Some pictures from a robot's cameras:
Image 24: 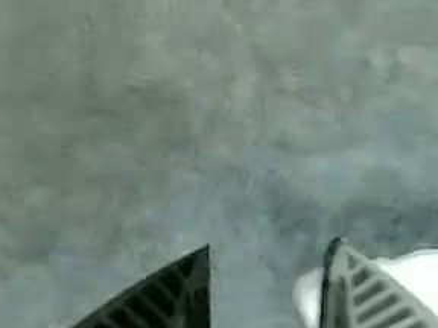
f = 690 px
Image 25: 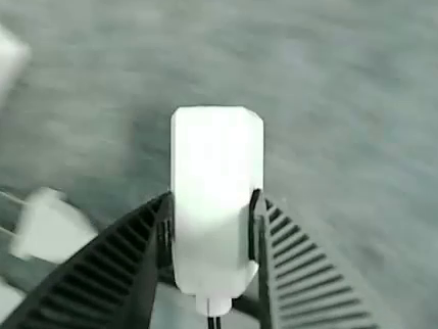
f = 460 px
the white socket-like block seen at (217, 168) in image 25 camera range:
12cm
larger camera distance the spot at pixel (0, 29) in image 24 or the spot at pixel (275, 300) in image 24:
The spot at pixel (0, 29) in image 24
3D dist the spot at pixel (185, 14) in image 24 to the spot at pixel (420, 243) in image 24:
11cm
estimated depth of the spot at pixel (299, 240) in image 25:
11cm
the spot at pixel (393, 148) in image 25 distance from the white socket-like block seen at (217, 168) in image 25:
6cm
